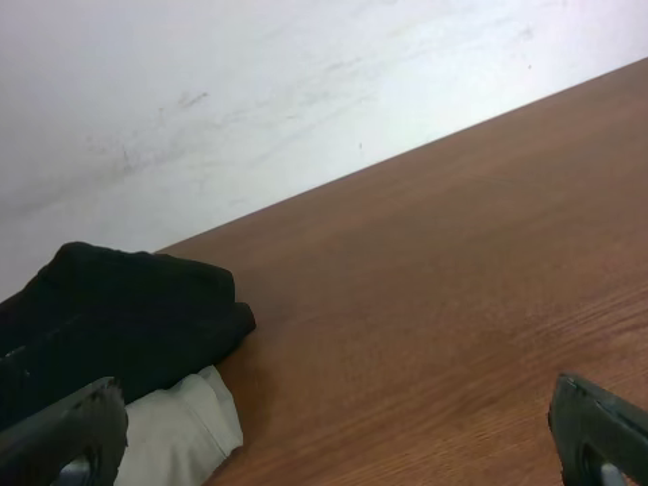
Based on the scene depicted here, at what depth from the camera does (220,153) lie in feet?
1.940

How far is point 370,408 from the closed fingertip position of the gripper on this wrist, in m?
0.218

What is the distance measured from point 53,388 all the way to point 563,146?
0.556m

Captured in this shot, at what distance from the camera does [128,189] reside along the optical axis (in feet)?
1.951

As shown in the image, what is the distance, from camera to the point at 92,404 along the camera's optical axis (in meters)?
0.085

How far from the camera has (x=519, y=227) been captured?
405 millimetres

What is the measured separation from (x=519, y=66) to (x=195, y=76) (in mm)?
441

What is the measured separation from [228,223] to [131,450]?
0.395 metres

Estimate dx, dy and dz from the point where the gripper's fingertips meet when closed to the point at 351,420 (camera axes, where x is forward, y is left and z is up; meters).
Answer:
(0.198, -0.015, -0.085)

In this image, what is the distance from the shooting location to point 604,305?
0.300 meters

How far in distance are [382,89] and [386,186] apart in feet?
0.447

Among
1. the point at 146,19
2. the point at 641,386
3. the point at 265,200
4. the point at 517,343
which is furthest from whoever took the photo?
the point at 265,200

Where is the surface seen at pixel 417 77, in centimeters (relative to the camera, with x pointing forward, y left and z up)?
(58.8, -12.7, 22.4)

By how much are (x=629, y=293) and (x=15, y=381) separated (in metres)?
0.454

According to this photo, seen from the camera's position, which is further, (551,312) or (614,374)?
(551,312)

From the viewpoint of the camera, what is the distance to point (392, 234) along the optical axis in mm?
468

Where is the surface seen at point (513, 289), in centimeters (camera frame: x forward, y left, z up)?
(34.1, -15.1, -3.7)

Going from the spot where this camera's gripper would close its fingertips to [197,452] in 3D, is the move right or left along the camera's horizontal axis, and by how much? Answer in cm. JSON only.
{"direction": "left", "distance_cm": 8.4}

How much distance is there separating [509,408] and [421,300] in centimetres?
12.1

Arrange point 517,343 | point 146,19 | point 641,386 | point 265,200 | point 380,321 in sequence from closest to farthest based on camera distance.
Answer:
1. point 641,386
2. point 517,343
3. point 380,321
4. point 146,19
5. point 265,200

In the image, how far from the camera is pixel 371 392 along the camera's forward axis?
0.308 m

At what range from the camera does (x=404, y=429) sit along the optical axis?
0.274 meters

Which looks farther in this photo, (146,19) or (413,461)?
(146,19)

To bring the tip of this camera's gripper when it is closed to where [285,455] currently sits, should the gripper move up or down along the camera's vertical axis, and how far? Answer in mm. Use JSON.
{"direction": "down", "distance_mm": 107}

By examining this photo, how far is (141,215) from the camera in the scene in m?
0.614

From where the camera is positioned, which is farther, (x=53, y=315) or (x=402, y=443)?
(x=53, y=315)

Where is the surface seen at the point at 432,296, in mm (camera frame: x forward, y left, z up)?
(367, -92, -45)
